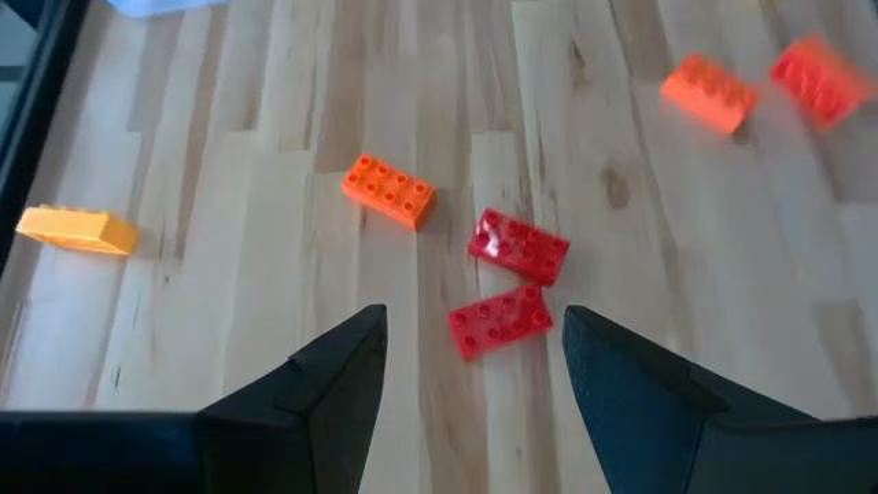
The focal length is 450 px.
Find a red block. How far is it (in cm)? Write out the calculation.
Position in the image: (508, 242)
Edge pixels: (475, 229), (561, 265)
Size in the image = sqrt((561 - 475)**2 + (265 - 229)**2) = 93 px
True size ~ 6.4 cm
Depth = focal length * true size / size in the image = 450 * 6.4 / 93 = 31.0 cm
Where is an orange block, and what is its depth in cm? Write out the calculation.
Position in the image: (388, 191)
Edge pixels: (350, 172), (430, 211)
Size in the image = sqrt((430 - 350)**2 + (211 - 172)**2) = 89 px
True size ~ 6.6 cm
Depth = focal length * true size / size in the image = 450 * 6.6 / 89 = 33.4 cm
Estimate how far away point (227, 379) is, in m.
0.305
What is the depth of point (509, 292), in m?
0.296
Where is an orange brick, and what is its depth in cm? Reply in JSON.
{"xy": [72, 228], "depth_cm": 31.3}
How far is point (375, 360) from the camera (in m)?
0.090
